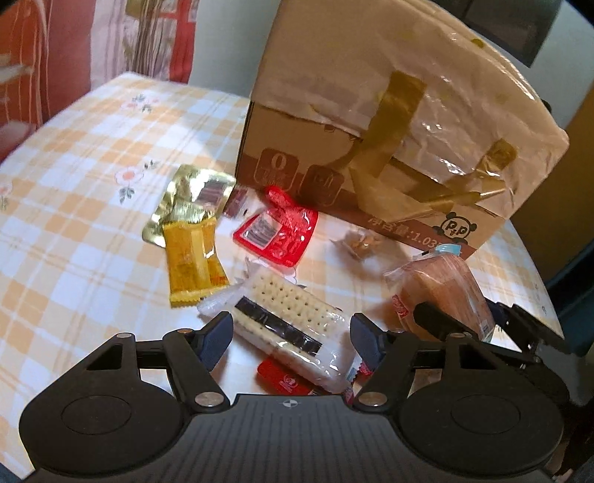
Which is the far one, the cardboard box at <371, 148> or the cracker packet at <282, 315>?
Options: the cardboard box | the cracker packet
the cardboard box
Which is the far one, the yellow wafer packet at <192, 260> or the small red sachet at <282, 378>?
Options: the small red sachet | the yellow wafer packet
the yellow wafer packet
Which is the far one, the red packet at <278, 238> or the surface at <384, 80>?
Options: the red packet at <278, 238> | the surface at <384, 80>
the red packet at <278, 238>
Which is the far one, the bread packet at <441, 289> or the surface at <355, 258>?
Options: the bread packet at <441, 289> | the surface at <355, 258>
the surface at <355, 258>
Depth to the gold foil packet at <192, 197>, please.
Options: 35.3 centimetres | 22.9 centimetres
22.9 centimetres
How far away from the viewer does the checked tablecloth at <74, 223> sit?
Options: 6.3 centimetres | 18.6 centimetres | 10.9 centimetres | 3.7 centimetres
18.6 centimetres
